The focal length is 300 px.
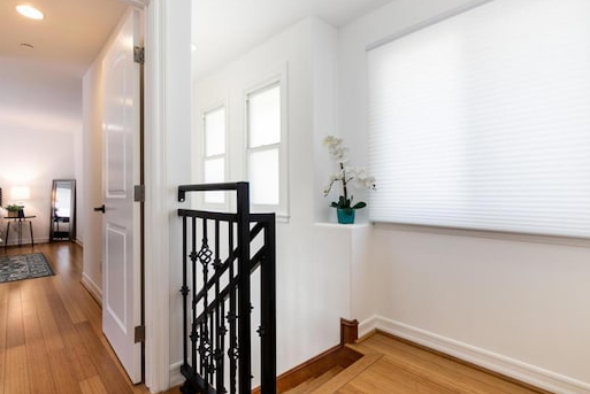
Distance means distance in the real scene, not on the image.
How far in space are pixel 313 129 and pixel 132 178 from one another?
1.35 m

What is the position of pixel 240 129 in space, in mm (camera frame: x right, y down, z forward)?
(-572, -720, 3182)

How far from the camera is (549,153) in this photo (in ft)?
5.31

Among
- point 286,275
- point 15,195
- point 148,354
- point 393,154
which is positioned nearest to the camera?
point 148,354

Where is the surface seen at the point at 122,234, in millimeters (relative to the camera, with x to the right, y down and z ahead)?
(-1037, 225, 1824)

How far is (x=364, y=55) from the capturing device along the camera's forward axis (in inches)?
94.8

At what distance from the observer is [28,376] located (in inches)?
66.6

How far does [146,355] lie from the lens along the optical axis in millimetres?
1613

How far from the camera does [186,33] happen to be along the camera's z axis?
1645mm

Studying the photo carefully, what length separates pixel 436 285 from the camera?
205cm

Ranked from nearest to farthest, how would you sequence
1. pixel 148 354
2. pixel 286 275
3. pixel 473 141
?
pixel 148 354 → pixel 473 141 → pixel 286 275

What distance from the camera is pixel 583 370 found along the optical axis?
155cm

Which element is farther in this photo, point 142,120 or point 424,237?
point 424,237

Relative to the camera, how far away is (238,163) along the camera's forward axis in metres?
3.22

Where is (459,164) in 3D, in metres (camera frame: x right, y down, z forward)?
(1.04, -0.21, 1.95)

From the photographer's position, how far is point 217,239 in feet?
4.70

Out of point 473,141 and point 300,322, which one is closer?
point 473,141

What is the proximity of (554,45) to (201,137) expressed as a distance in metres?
3.49

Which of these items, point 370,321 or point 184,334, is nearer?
point 184,334

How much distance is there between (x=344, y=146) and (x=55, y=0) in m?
2.29

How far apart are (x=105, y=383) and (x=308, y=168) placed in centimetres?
184

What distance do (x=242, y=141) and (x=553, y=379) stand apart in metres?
2.87

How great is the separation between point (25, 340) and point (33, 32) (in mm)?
2342
